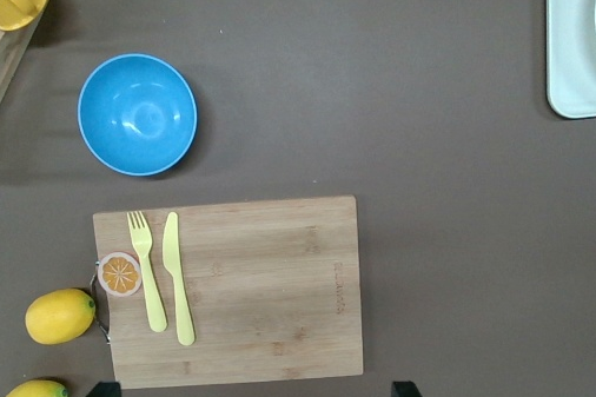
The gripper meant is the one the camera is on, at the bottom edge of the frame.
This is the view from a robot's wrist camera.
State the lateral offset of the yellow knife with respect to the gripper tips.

About 135 mm to the left.

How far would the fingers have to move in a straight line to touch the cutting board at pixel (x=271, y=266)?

Around 417 mm, I'd say.

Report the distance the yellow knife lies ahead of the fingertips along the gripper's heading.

409 mm ahead.

